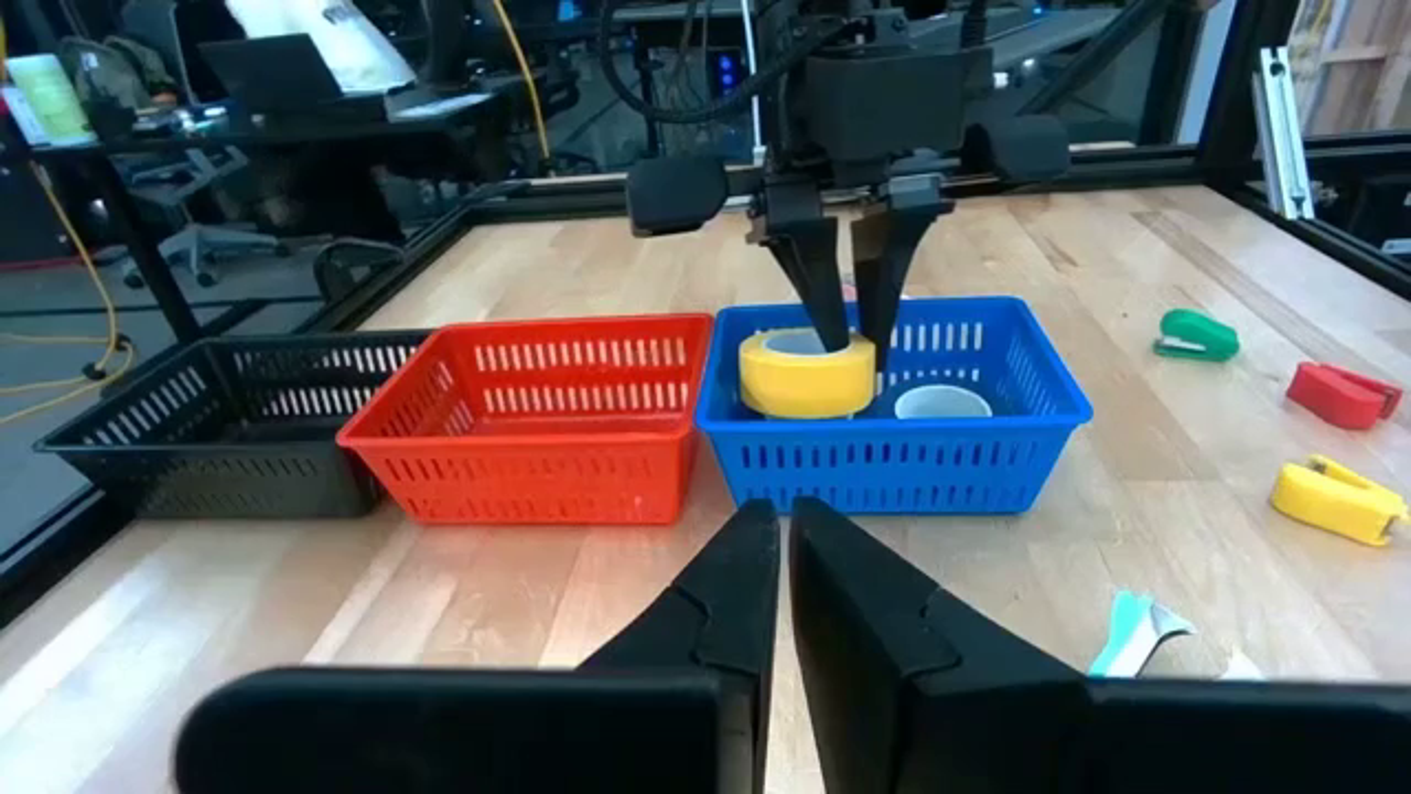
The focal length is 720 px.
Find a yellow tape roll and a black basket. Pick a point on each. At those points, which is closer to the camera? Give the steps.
Yellow tape roll: pixel (801, 382), depth ≈ 31.4 cm
Black basket: pixel (228, 422), depth ≈ 41.8 cm
Comparison: 31.4 < 41.8
Closer to the camera: yellow tape roll
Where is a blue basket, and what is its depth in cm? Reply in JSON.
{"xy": [874, 462], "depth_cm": 29.2}
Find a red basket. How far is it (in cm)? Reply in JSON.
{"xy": [565, 411], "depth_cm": 40.5}
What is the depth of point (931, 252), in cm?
57.7
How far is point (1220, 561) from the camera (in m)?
0.278
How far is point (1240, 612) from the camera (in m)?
0.257
